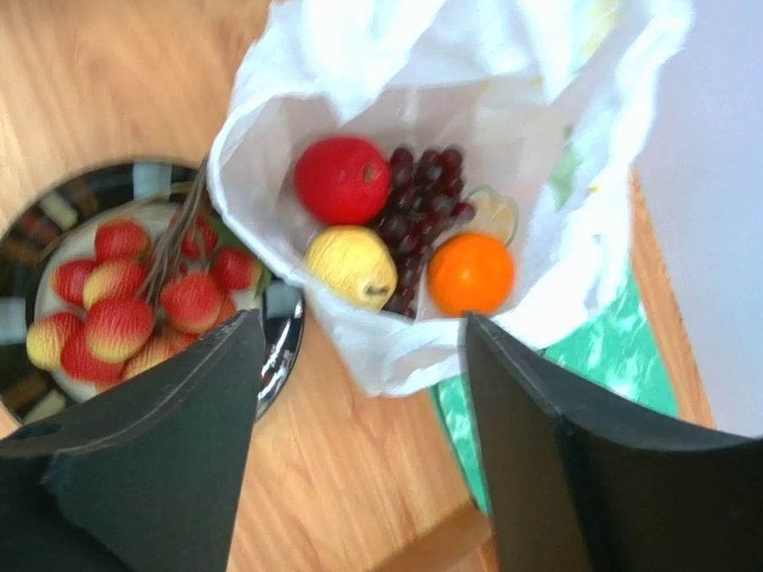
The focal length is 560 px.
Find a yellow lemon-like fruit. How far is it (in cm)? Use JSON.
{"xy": [352, 265], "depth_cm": 41.7}
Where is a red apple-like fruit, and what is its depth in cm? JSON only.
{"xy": [342, 179], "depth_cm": 43.5}
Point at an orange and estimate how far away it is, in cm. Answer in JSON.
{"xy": [470, 273], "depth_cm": 49.5}
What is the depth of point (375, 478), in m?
0.508
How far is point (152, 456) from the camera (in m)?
0.074
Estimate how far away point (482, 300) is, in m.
0.501
